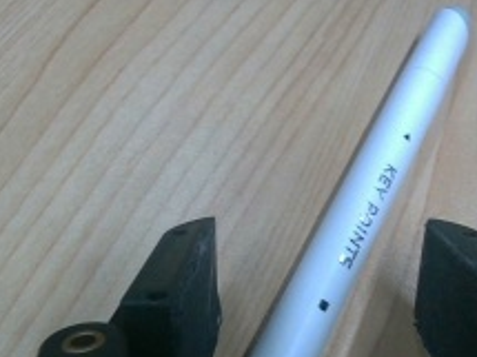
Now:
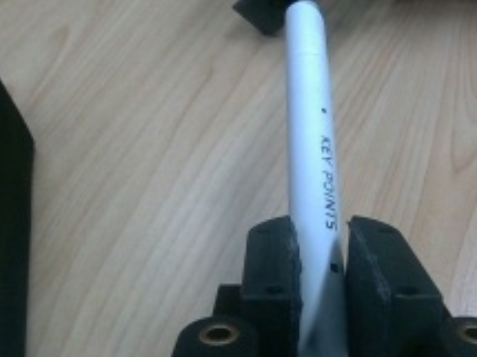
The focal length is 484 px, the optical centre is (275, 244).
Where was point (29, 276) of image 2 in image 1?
out of view
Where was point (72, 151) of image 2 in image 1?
out of view
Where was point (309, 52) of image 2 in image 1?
moved
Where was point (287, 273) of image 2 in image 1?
on the gripper
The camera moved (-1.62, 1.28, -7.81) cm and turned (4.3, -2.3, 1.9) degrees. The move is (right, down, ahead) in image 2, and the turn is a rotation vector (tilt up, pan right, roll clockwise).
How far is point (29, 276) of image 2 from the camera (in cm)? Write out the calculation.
In image 1: out of view, so can't triangulate
Depth ≈ 19.0 cm
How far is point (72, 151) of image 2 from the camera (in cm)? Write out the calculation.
In image 1: out of view, so can't triangulate
Depth ≈ 22.1 cm
